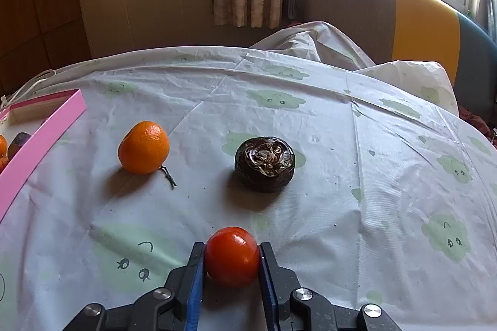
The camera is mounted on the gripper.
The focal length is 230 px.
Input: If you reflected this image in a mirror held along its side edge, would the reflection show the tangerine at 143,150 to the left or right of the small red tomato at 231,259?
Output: right
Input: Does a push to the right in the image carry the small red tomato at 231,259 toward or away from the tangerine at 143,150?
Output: away from
